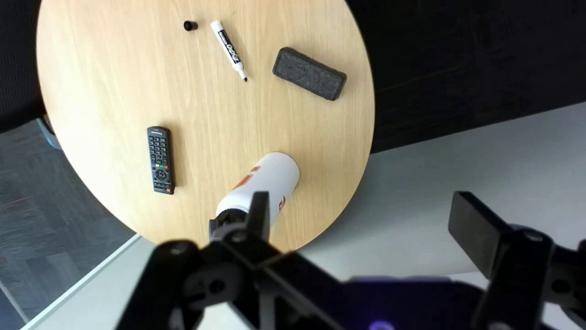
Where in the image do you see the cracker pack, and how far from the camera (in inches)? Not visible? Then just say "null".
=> null
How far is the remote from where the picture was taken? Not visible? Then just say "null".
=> 29.2in
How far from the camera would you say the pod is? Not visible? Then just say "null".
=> null
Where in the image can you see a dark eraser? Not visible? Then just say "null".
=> (310, 73)
